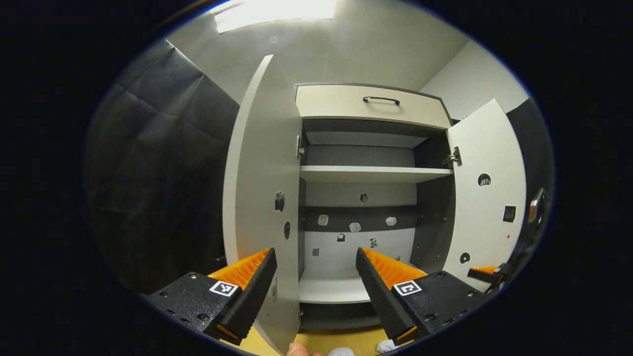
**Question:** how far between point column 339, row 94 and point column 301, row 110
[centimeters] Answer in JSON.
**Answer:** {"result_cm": 13.3}

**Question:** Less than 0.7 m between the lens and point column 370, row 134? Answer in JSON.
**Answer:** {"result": true}

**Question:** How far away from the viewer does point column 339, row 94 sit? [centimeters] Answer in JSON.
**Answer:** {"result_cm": 41.5}

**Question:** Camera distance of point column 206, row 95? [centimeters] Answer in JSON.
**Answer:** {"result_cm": 48.1}

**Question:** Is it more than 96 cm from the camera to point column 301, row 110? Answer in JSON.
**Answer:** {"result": false}

